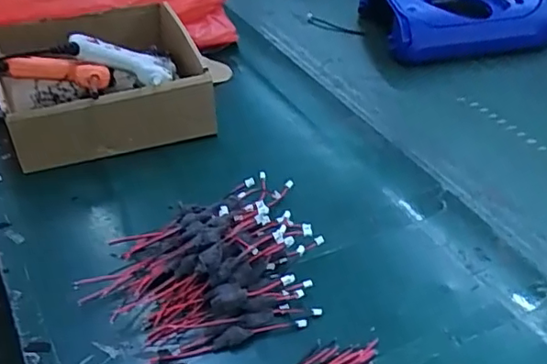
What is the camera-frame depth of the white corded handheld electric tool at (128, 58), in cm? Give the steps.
Edge pixels: (68, 46), (176, 76)
True size parallel to the image plane ≈ 12.3 cm
Size in pixels = √((176 - 68)² + (76 - 46)²) = 112 px
Focal length ≈ 590 px
Distance = focal length · true size / size in pixels = 590 · 12.3 / 112 = 64.8 cm
